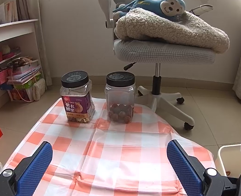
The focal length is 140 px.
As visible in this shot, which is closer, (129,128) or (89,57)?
(129,128)

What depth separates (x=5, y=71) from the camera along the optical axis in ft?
3.19

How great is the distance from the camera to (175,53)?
48.5 centimetres

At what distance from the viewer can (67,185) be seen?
0.936 feet

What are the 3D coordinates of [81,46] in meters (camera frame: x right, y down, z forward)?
(-0.356, -0.482, 1.243)

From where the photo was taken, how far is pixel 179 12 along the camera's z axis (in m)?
0.50

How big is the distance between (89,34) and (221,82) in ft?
4.66

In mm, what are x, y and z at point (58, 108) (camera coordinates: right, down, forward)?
(-273, 45, 586)

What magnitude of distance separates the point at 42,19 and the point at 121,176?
4.826 feet

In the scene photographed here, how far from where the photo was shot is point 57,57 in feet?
4.26

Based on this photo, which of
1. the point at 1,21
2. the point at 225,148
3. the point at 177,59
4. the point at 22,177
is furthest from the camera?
the point at 1,21

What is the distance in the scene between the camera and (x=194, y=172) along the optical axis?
7.1cm

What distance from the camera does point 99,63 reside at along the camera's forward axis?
132.0 centimetres

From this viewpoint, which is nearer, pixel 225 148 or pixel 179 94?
pixel 225 148

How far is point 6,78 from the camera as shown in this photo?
997 millimetres

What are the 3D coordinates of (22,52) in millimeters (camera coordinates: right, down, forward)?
(-1000, -489, 1166)

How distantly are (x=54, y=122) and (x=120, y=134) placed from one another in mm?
258

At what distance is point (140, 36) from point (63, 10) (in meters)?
1.00

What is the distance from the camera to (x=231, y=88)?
1.25 metres

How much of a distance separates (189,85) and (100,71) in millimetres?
904

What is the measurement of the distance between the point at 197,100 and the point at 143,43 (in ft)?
2.89

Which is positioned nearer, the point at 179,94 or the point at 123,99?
the point at 123,99

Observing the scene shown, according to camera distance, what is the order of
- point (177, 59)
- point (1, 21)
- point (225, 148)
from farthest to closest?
point (1, 21)
point (177, 59)
point (225, 148)
